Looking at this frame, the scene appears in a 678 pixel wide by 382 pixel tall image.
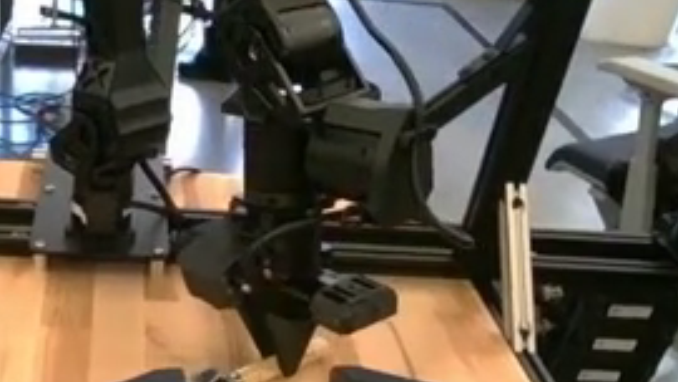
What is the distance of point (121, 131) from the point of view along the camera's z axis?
670 millimetres

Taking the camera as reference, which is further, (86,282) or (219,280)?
(86,282)

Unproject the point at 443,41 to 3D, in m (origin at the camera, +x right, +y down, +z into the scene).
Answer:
(0.485, -0.722, 4.238)

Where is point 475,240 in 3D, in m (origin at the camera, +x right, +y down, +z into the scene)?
(0.127, 0.049, 0.818)

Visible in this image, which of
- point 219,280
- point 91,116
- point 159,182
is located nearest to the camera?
point 219,280

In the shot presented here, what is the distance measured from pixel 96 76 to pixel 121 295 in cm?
18.9

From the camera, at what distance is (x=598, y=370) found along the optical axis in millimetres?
912

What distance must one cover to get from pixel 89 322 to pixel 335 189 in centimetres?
25.5

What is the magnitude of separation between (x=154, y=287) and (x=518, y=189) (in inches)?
13.55

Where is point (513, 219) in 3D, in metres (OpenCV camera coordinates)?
(0.154, 0.028, 0.784)

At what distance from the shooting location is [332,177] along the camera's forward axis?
0.534 metres

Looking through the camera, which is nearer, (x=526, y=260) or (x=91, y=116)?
(x=91, y=116)

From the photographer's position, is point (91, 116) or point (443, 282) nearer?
point (91, 116)

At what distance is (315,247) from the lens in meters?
0.576

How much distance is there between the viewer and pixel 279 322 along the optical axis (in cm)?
60.2

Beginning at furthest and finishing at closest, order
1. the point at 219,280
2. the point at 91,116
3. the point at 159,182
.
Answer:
the point at 159,182
the point at 91,116
the point at 219,280

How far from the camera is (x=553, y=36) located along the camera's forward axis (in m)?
0.723

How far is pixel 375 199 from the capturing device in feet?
1.744

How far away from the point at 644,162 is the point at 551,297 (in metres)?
0.985

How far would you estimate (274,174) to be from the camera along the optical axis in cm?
55.5

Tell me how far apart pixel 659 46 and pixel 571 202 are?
8.439 feet

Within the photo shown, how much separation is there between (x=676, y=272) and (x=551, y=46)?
0.984 ft

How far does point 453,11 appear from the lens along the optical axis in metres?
4.633
